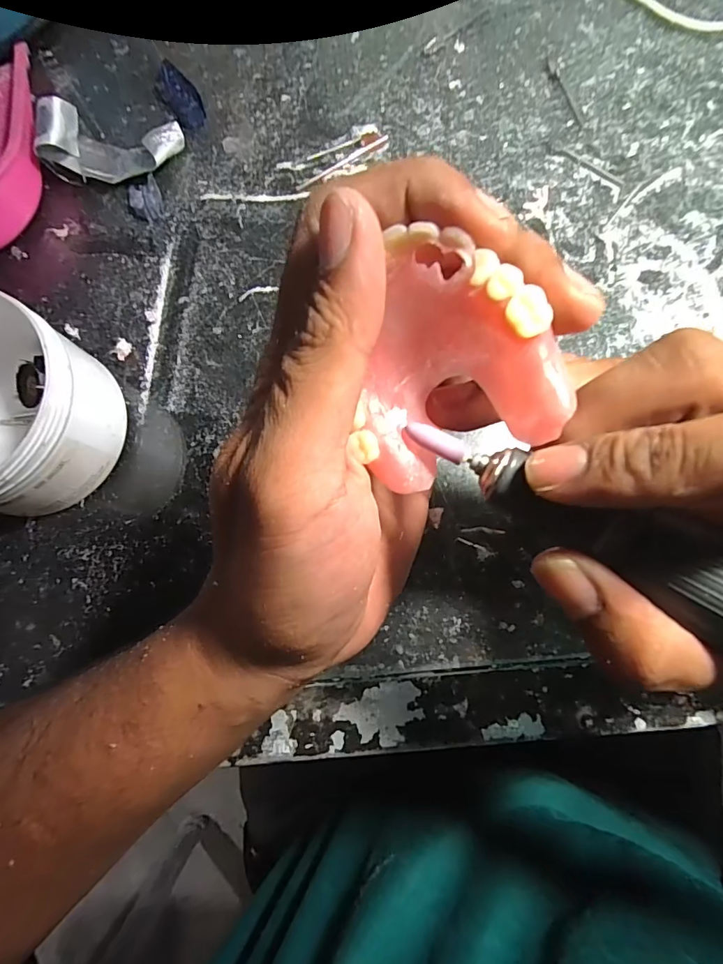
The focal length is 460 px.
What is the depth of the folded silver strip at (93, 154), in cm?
25.2
